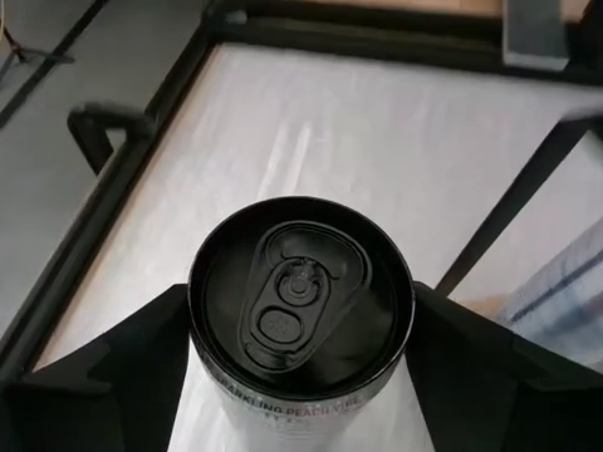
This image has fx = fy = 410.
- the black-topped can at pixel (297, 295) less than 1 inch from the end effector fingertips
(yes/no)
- yes
